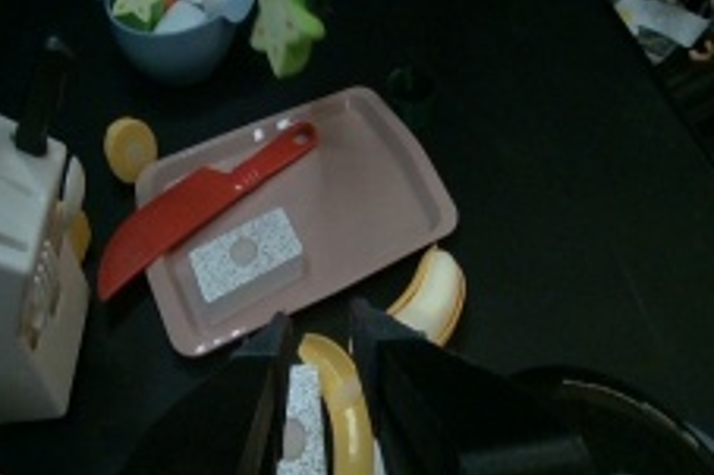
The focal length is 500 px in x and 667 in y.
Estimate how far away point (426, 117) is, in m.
0.47
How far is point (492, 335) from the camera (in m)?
0.36
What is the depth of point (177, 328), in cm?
34.1
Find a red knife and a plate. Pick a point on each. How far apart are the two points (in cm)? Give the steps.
Red knife: pixel (174, 215), depth ≈ 39.2 cm
Plate: pixel (369, 196), depth ≈ 41.8 cm
Gap across the image ≈ 15.8 cm
Depth gap = 41.8 − 39.2 = 2.6 cm
Distance = √(gap across the image² + depth gap²) = √(15.8² + 2.6²) = 16.0 cm
